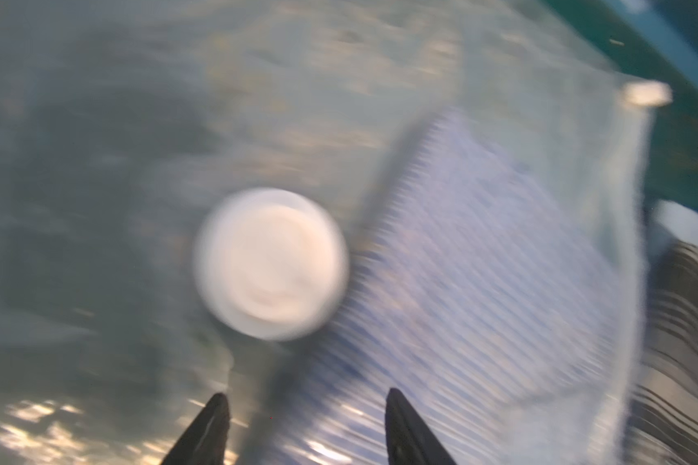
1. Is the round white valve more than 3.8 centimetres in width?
yep
